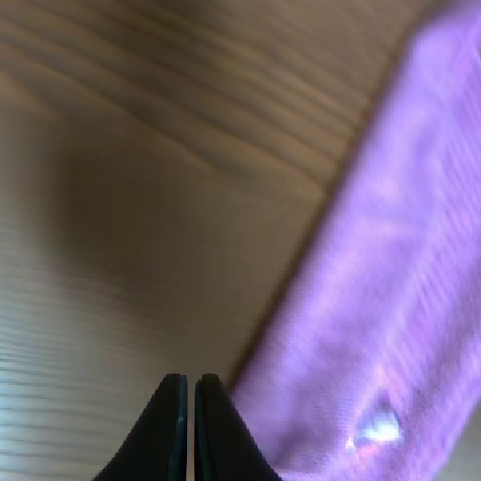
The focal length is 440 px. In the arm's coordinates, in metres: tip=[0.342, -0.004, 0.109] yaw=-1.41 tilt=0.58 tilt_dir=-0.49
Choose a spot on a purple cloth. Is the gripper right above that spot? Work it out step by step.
Purple cloth: at (433, 286)
Going straight down, the gripper lands at: (94, 308)
Gap right in the picture ≈ 0.220 m
Gap up in the picture ≈ 0.004 m
Picture right, in the arm's axes = (cos(yaw), sin(yaw)) = (cos(-1.41), sin(-1.41)) = (0.160, -0.987)
Picture up, in the arm's axes = (-sin(yaw), cos(yaw)) = (0.987, 0.160)
Move = gap right × picture right + gap up × picture up = 0.220 × (0.160, -0.987) + 0.004 × (0.987, 0.160) = (0.039, -0.216) m
Goal = tip + move = (0.342, -0.004) + (0.039, -0.216) = (0.381, -0.220) m
Length of the move = √(0.039² + (-0.216)²) = 0.219 m
Lined up (within 0.02 m)? 0.219 ≥ 0.02, so no
